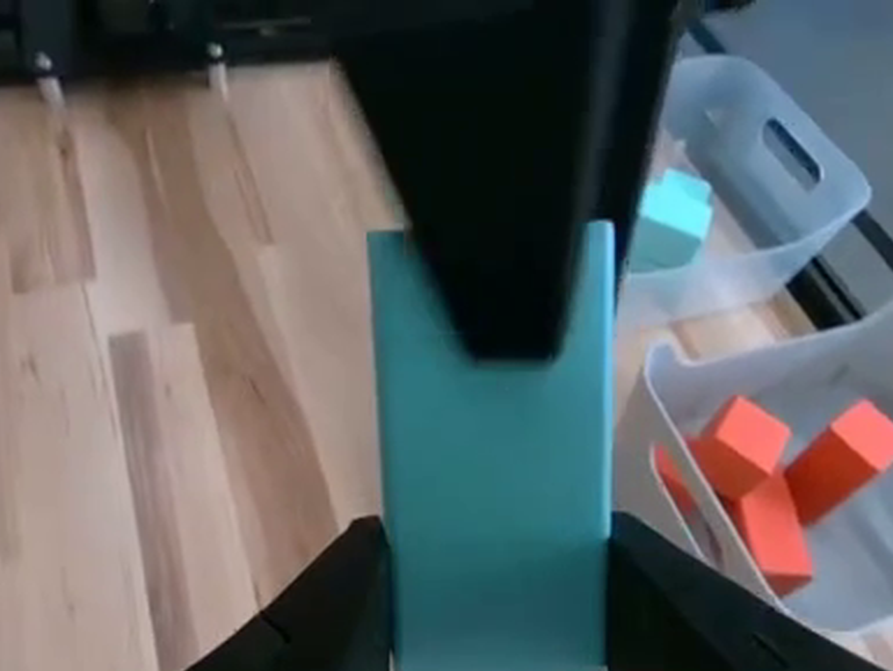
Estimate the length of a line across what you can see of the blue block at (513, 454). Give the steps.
True size ≈ 2.9 cm
Edges: (382, 460), (607, 451)
Apparent size = √((607 − 382)² + (460 − 451)²) = 225 px
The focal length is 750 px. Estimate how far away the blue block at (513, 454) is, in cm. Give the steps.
Depth = focal length × true size ÷ apparent size = 750 × 2.9 ÷ 225 = 9.7 cm
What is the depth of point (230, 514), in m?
0.35
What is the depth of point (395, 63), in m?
0.08
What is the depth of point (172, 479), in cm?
35.6
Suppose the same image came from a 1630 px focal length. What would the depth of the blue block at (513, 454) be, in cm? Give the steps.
Depth = focal length × true size ÷ apparent size = 1630 × 2.9 ÷ 225 = 21.0 cm
